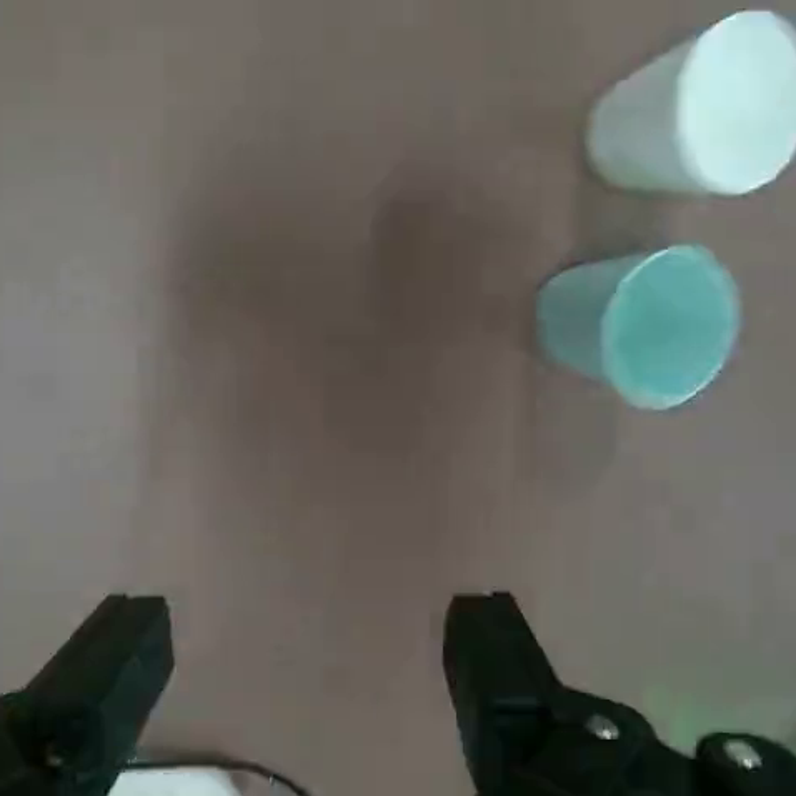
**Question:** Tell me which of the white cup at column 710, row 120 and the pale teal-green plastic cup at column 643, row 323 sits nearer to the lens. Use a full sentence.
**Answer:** Of the white cup at column 710, row 120 and the pale teal-green plastic cup at column 643, row 323, nearest the camera position is the white cup.

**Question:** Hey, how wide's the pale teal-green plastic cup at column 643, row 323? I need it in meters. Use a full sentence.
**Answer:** The breadth of the pale teal-green plastic cup at column 643, row 323 is about 0.099 meters.

